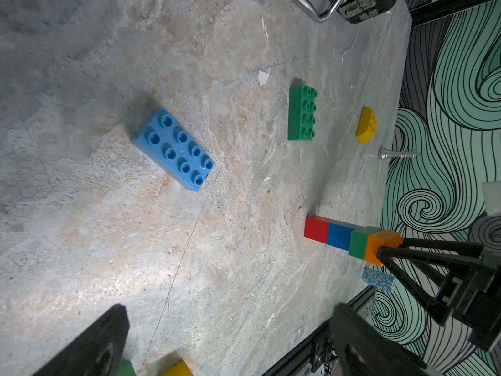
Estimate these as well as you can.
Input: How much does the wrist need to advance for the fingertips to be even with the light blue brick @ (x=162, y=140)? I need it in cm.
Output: about 10cm
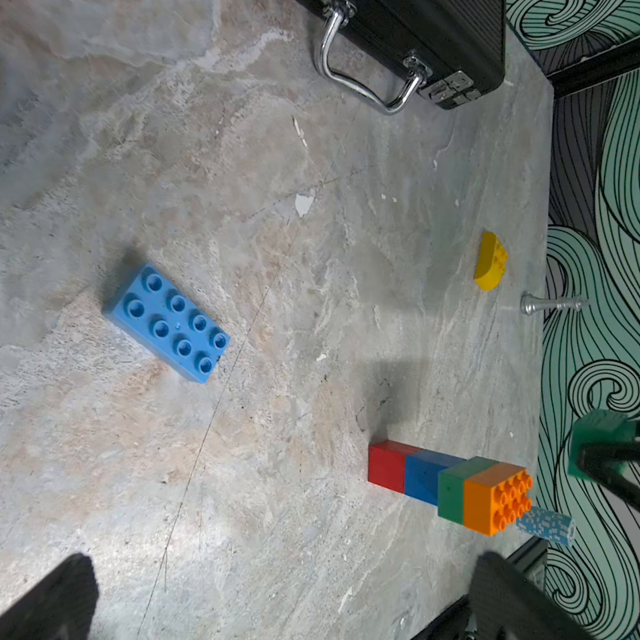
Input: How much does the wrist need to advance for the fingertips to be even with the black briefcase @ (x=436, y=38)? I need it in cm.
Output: about 32cm
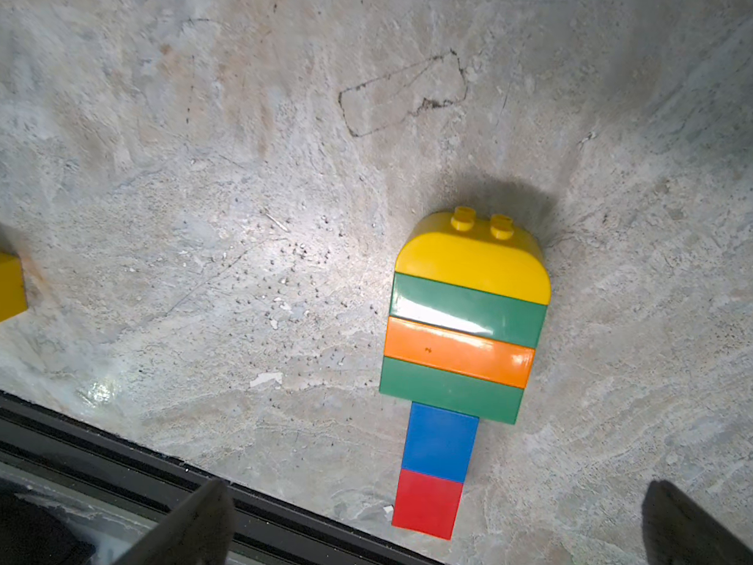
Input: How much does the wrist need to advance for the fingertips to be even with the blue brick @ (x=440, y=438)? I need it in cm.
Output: about 8cm
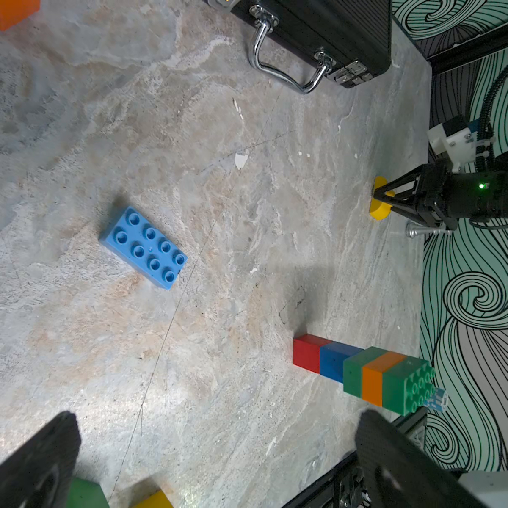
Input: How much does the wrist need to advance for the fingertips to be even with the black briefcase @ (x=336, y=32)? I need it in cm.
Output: about 31cm
